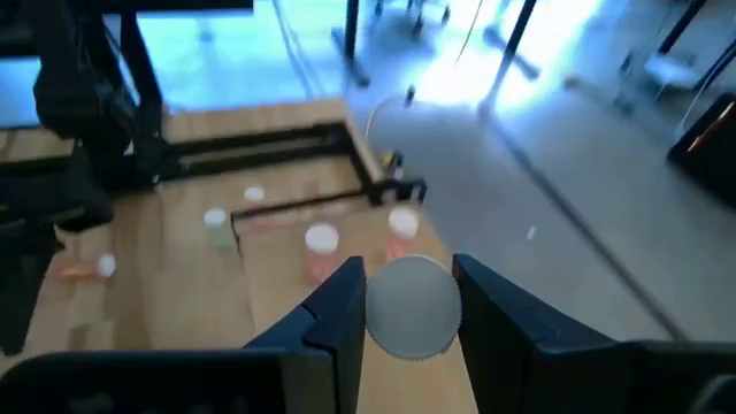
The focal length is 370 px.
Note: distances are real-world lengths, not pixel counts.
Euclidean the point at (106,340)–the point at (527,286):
146cm.
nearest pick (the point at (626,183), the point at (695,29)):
The point at (626,183).
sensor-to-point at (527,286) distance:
153cm.
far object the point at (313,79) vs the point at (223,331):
The point at (313,79).
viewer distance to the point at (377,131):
208cm.
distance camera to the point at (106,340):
42cm.
